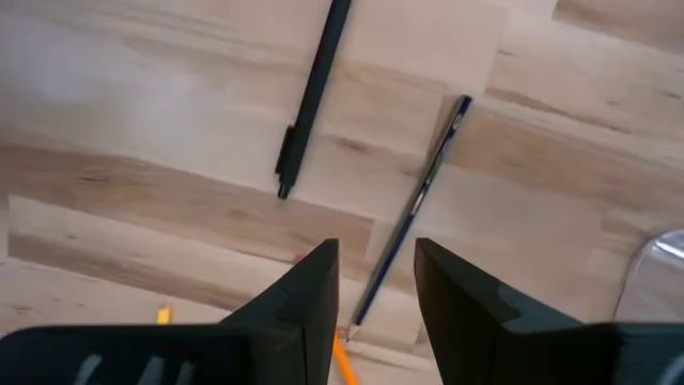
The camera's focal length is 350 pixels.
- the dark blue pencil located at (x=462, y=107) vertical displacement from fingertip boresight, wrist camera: 3.2 centimeters up
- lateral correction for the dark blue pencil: 5.5 centimeters to the right
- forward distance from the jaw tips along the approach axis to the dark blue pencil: 10.8 centimeters
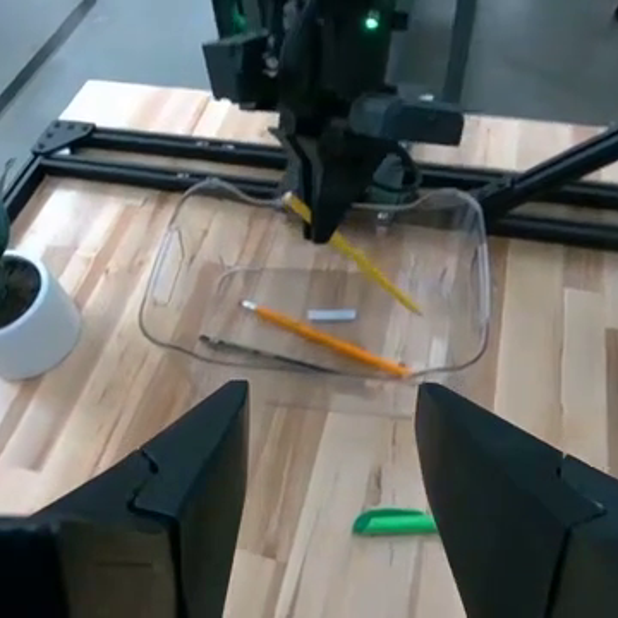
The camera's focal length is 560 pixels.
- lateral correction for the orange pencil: 3.6 centimeters to the left
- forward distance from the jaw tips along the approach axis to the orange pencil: 40.4 centimeters
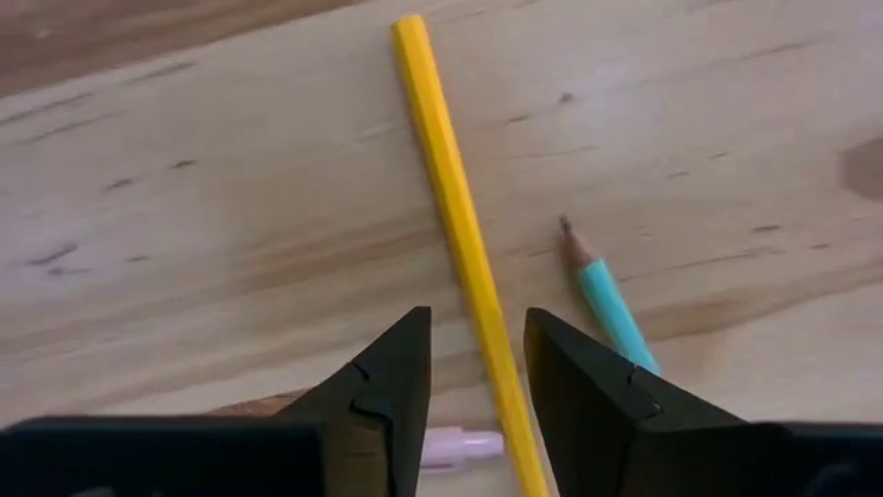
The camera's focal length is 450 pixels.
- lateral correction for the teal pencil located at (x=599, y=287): 2.9 centimeters to the right
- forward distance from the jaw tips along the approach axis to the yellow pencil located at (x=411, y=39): 1.0 centimeters
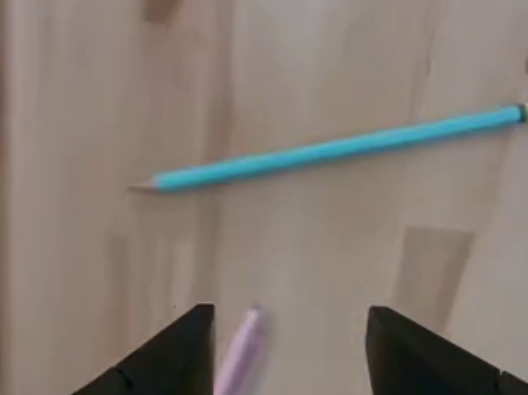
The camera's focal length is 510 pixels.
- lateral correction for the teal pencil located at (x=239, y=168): 1.7 centimeters to the left
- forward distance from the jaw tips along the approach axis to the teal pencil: 12.2 centimeters
